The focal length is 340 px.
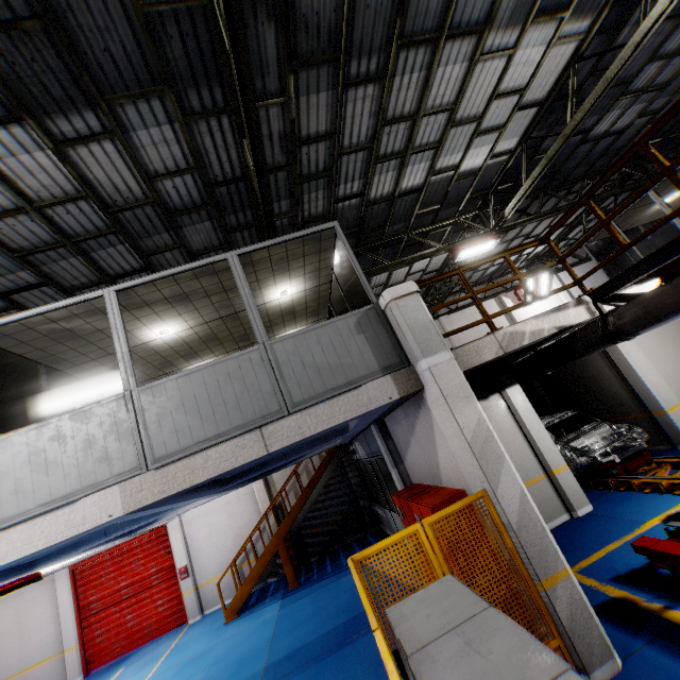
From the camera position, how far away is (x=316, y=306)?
904 centimetres

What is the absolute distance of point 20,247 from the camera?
6.43 metres

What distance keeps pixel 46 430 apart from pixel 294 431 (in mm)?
3385

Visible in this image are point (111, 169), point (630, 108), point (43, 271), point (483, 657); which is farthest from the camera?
point (630, 108)

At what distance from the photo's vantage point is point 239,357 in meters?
5.22

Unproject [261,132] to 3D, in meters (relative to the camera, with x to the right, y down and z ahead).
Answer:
(-1.45, -3.85, 6.30)

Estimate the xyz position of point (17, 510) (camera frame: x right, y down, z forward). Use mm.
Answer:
(-4083, 2159, 4305)

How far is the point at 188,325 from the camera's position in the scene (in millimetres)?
7336

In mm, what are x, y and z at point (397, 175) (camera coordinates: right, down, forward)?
(1509, -4277, 8859)

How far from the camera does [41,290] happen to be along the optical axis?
7570 millimetres

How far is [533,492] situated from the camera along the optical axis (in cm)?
821

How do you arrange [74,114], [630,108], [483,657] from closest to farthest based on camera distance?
[483,657] < [74,114] < [630,108]

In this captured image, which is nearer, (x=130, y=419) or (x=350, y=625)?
(x=130, y=419)

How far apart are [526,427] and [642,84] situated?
33.2 feet

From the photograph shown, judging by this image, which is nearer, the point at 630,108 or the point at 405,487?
the point at 405,487

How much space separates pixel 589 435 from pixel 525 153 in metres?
8.17

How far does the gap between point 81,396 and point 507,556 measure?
14.7 m

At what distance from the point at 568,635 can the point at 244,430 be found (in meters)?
4.66

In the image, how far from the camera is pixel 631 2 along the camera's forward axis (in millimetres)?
6984

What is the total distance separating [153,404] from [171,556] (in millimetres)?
13100

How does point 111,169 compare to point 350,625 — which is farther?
point 350,625

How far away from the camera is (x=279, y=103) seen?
5.96 m

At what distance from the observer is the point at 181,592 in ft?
44.9
